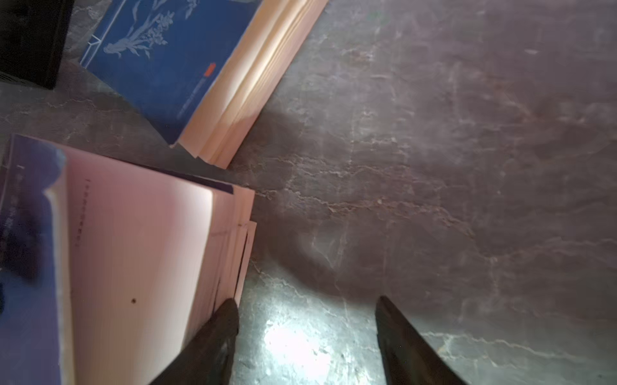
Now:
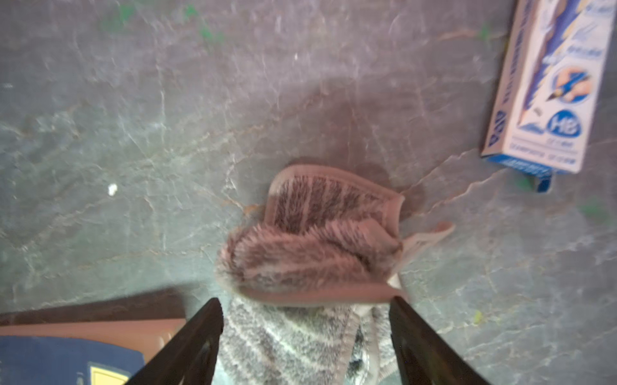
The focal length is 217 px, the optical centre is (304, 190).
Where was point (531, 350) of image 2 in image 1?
out of view
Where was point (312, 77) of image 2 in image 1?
out of view
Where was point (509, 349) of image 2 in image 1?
out of view
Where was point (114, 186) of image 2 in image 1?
out of view
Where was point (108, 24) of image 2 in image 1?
out of view
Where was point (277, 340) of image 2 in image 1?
out of view
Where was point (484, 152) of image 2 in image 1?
out of view
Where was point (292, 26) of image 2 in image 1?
out of view
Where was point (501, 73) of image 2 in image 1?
out of view
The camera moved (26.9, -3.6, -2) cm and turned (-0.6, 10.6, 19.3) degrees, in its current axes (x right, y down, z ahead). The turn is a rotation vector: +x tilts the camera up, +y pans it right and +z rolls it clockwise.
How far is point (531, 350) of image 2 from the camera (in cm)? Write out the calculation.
Match in image 1: out of view, so can't triangulate
Depth by eye ≈ 14.6 cm
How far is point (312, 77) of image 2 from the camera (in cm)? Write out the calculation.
Match in image 1: out of view, so can't triangulate
Depth by eye ≈ 15.1 cm
